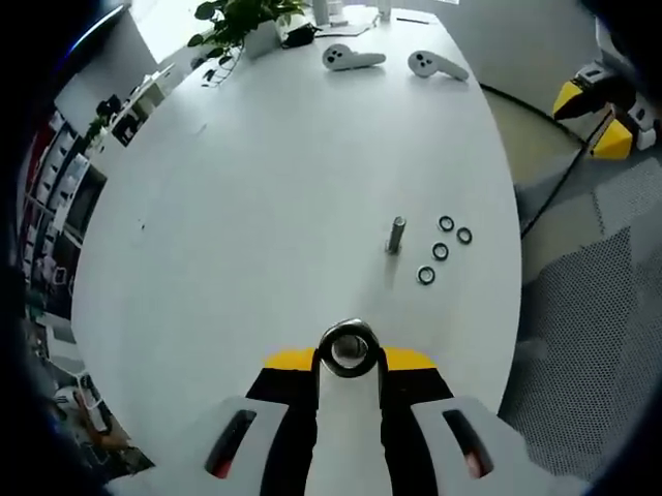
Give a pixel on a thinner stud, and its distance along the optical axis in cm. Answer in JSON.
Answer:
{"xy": [395, 234], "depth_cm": 17.8}

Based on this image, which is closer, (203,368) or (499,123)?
(203,368)

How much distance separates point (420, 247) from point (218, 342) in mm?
250

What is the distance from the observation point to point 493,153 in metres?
0.247

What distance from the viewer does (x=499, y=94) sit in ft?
4.457

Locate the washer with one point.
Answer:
[349,349]

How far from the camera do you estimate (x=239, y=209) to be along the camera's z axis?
25.8 centimetres

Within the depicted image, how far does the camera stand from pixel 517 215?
215 mm

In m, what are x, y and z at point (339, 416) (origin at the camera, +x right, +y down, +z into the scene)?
(-0.006, 0.164, 0.173)

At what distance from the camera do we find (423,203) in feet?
0.762

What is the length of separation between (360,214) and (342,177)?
5.6 centimetres

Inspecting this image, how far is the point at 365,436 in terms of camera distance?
16.3cm

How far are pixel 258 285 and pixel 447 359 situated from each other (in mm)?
211

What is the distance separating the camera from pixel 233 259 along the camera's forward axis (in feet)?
0.777

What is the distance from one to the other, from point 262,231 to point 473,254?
239mm

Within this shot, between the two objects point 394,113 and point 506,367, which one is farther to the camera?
point 394,113

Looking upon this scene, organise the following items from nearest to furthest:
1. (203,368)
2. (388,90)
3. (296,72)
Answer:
(203,368)
(388,90)
(296,72)

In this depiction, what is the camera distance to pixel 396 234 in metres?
0.177

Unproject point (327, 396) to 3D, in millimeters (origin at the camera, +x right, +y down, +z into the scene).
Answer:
(-18, 141, 181)

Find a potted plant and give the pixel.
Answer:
(243, 16)
